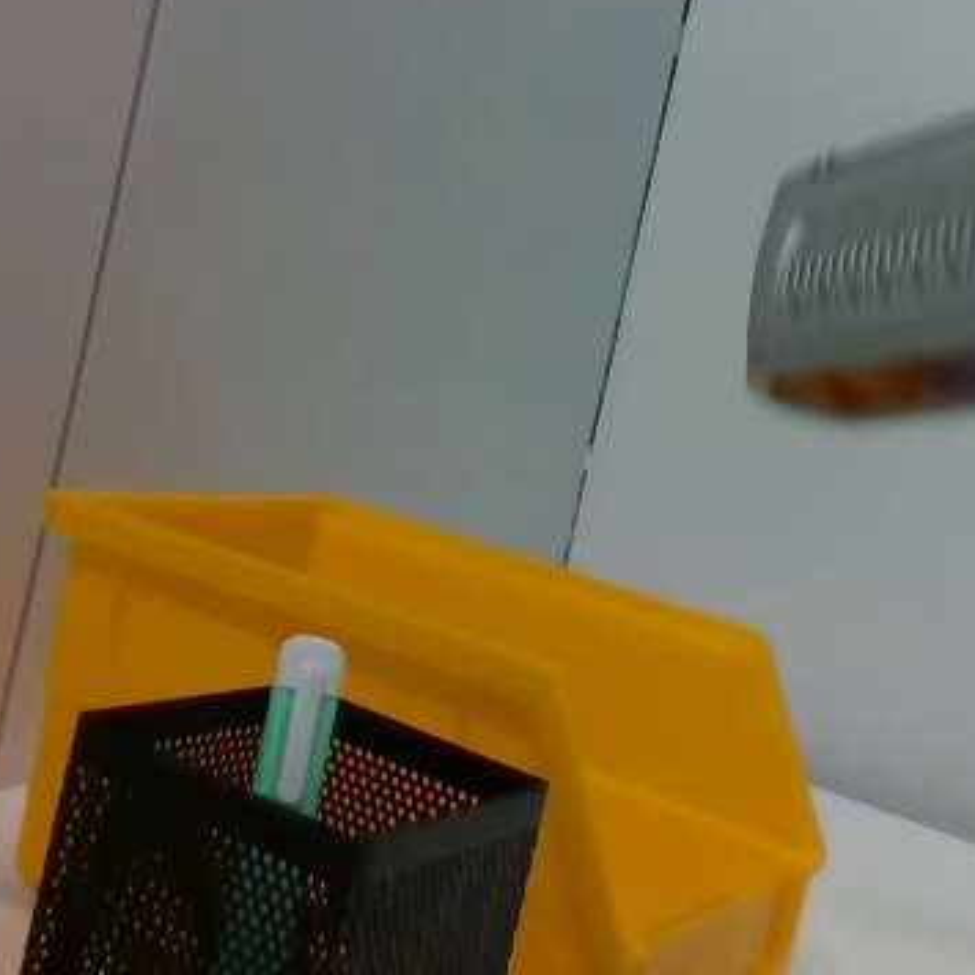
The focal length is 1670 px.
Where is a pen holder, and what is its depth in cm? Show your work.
Pixel: (177, 872)
Endpoints: (56, 830), (536, 830)
Size in the image = 536 - 56 = 480 px
True size: about 9.7 cm
Depth = focal length * true size / size in the image = 1670 * 9.7 / 480 = 33.7 cm
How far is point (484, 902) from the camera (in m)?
0.344
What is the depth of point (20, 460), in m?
0.573
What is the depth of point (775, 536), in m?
0.918
